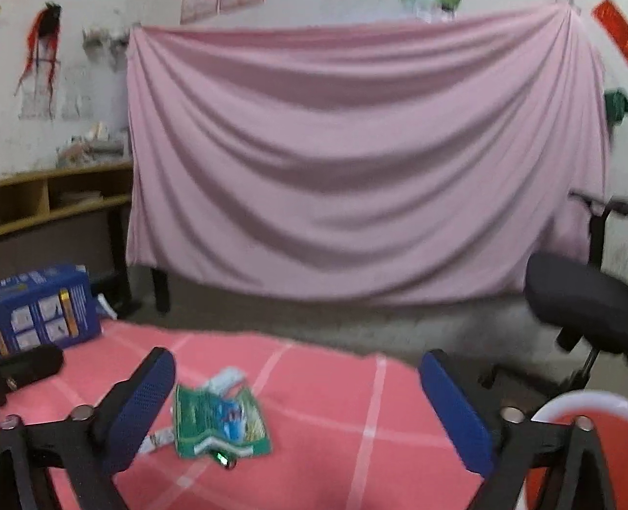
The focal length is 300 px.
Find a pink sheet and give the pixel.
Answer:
(346,158)

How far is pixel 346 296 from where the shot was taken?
974 mm

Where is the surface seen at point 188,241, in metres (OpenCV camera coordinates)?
(-0.464, -0.052, 1.038)

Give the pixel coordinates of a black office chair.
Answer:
[600, 300]

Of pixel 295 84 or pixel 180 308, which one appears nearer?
pixel 295 84

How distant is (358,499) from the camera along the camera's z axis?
135 millimetres

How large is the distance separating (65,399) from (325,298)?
0.863 metres

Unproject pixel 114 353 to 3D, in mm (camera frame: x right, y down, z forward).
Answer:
(-207, 102, 249)

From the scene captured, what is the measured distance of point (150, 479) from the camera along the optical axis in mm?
127

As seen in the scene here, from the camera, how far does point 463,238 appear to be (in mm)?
847

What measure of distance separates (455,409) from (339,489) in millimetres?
119

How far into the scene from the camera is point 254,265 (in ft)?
3.344

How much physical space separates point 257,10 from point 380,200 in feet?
2.839

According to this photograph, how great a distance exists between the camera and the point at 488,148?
784 millimetres

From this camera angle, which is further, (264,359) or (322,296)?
(322,296)

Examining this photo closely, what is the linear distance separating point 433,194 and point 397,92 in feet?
1.116

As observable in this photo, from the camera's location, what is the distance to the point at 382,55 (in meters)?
0.769

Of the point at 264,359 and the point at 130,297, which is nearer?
the point at 264,359

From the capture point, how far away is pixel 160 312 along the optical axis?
127.2cm
